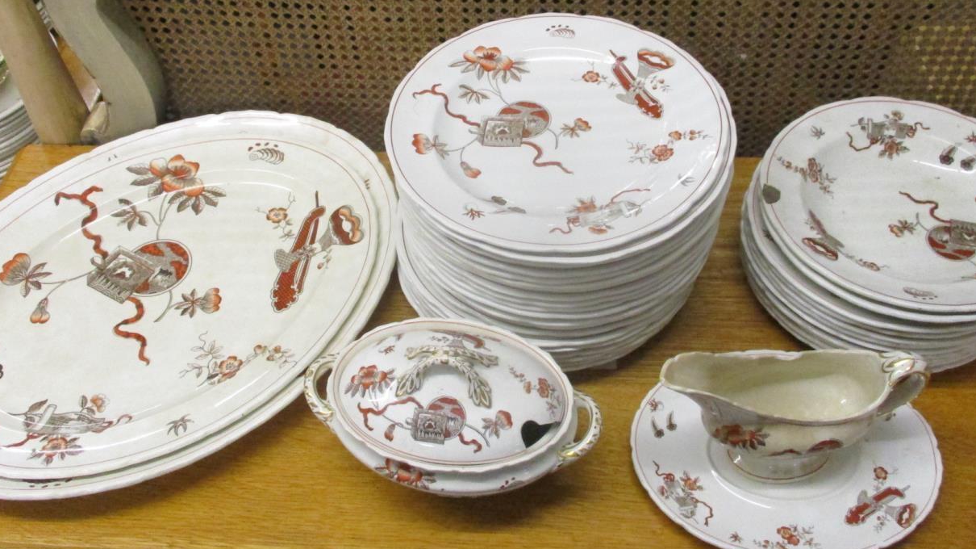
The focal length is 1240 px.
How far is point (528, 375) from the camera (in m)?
0.848
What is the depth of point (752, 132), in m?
1.109
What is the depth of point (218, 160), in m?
1.083
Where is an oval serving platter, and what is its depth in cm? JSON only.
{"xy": [140, 295], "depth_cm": 99.6}
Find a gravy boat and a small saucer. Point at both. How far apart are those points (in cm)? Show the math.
Gravy boat: at (793, 402), depth ≈ 86.1 cm
Small saucer: at (796, 507), depth ≈ 84.4 cm
Gap in the image plane ≈ 6.8 cm
Depth gap = 86.1 − 84.4 = 1.7 cm
Total distance = √(gap in the image plane² + depth gap²) = √(6.8² + 1.7²) = 7.0 cm
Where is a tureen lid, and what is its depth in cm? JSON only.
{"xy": [452, 395], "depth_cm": 84.1}
